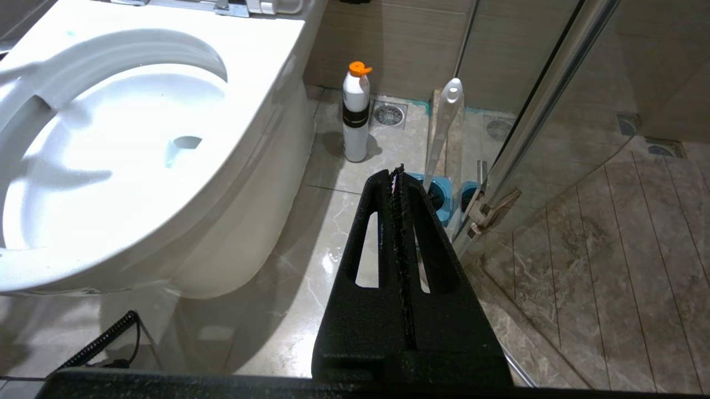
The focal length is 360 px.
What distance separates the surface at column 122, row 252 from the surface at column 158, row 347? Tell me briefly.
~444 millimeters
Please tell me the depth of the cleaner seen at column 356, row 113 as seen from the camera. Tell me briefly.
I'd estimate 789 millimeters.
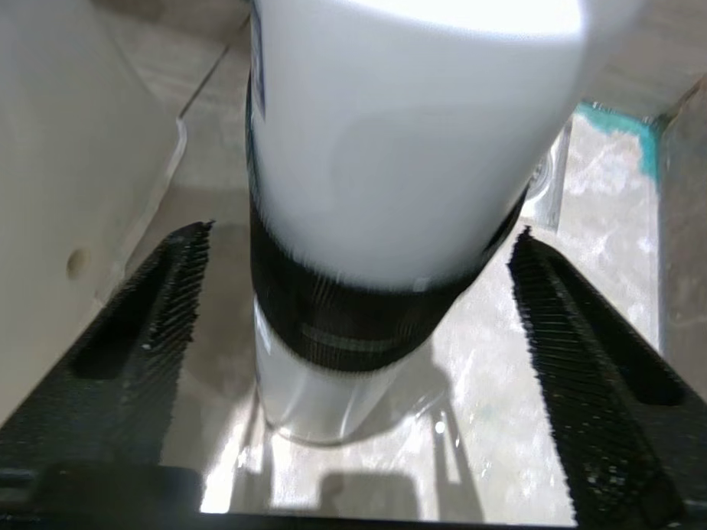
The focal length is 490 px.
What distance separates the surface at column 18, row 209 from the surface at column 677, row 152? Tell me briefly.
~395 millimeters
Please tell me the depth of the surface at column 701, row 167 as seen from the camera. Tell me briefly.
I'd estimate 326 millimeters.
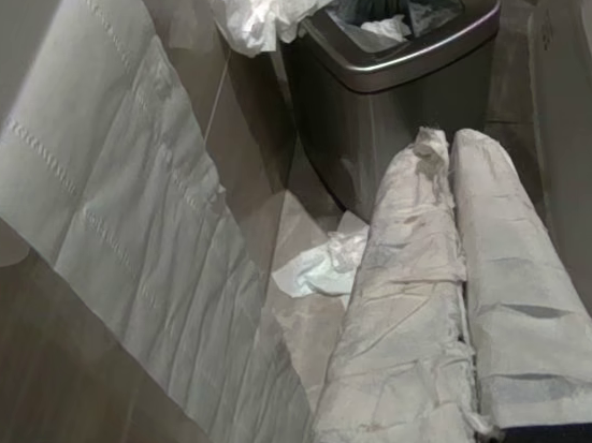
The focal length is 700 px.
What distance separates the surface at column 116, row 256 from the steel bin seen at column 390, row 59? Tell me briefly.
~417 millimeters
Please tell me the depth of the steel bin seen at column 390, row 59 as seen from the camera. Tell me briefly.
I'd estimate 618 millimeters.
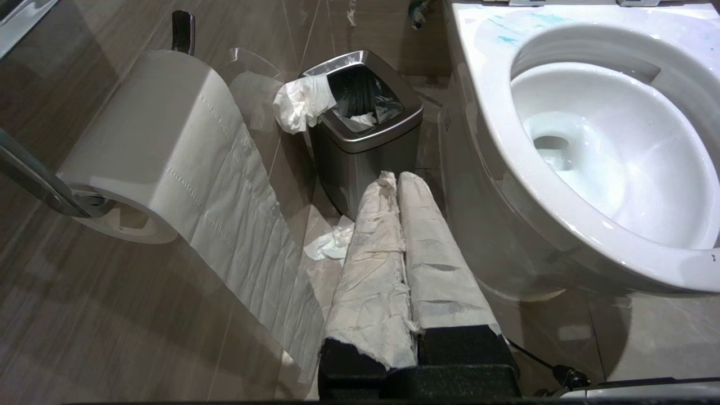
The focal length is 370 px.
What distance separates the surface at column 228, row 379 from the bin seen at column 365, row 141? Tell me briefly.
~418 millimeters
Please tell me the depth of the bin seen at column 365, row 141 as seen from the camera. Tell me briefly.
I'd estimate 631 millimeters.
